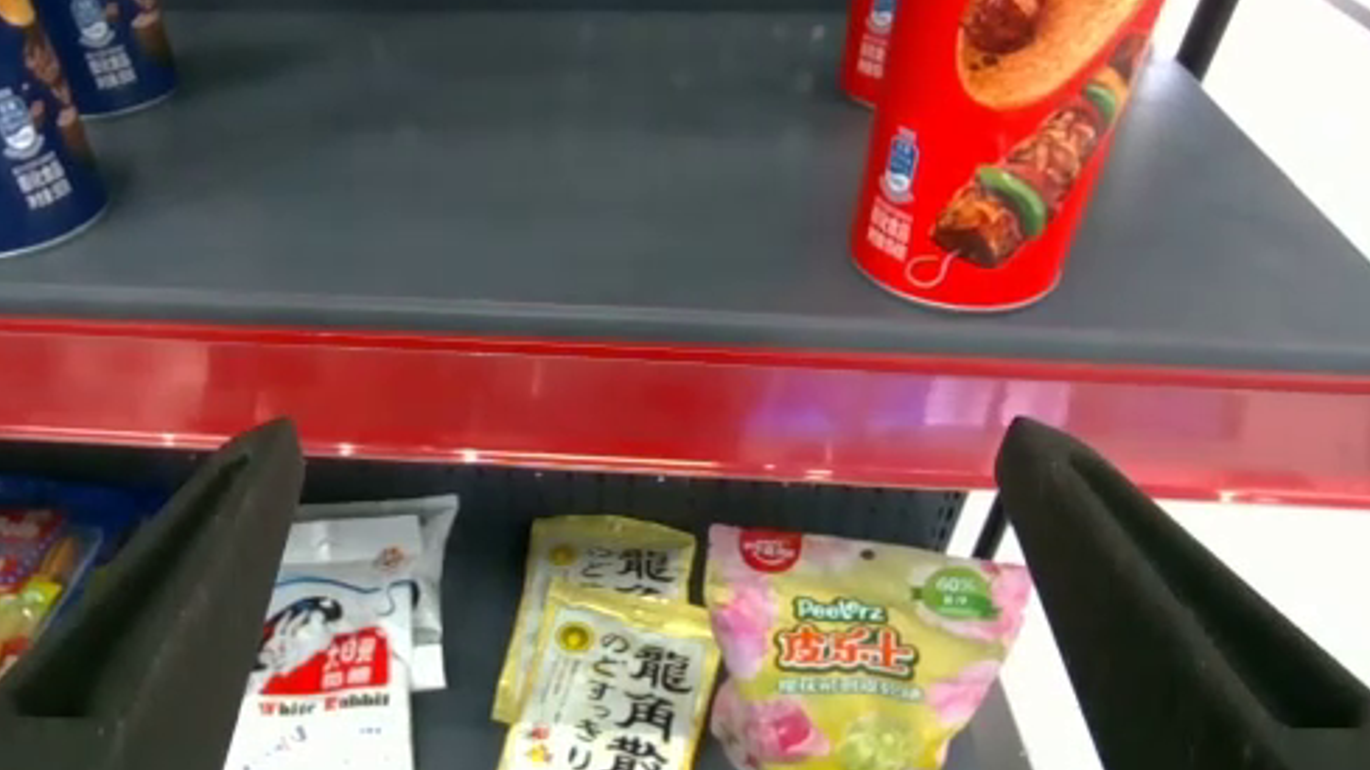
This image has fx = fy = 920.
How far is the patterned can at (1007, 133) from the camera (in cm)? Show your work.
Real size ~ 6.2 cm
Endpoints: (880, 107), (1105, 153)
Apparent size = sqrt((1105 - 880)**2 + (153 - 107)**2) = 230 px
Distance from the camera = focal length * real size / apparent size = 920 * 6.2 / 230 = 24.8 cm
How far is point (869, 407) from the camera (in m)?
0.27
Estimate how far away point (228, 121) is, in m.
0.40
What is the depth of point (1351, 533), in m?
1.51
